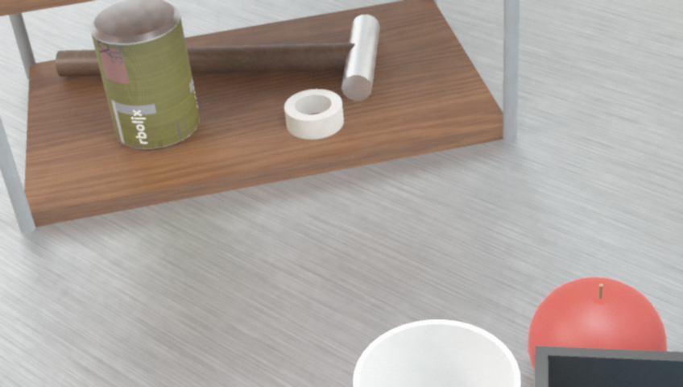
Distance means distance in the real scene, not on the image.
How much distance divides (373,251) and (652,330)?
0.798 ft

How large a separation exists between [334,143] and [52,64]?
0.32 metres

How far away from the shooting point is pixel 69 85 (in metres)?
1.04

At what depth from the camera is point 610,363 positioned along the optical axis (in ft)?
1.86

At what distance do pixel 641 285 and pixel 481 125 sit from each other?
8.50 inches

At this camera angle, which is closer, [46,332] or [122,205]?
[46,332]

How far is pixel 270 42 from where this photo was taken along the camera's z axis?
1.08 meters

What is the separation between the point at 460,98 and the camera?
968 mm

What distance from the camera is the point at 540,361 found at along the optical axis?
568 mm

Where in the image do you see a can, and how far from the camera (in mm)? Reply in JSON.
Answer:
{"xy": [146, 73], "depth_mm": 893}

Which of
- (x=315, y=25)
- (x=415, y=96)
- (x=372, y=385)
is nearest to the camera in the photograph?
(x=372, y=385)

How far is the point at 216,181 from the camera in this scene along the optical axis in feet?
2.96

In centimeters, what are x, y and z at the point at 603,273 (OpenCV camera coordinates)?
(18.9, 5.8, 79.4)

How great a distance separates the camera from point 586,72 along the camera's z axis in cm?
101.4

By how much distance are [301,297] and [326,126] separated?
18.7 centimetres

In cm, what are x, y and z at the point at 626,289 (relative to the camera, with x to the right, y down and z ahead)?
(17.3, 5.9, 67.2)

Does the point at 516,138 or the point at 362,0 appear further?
the point at 362,0

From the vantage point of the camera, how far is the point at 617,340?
64.5cm
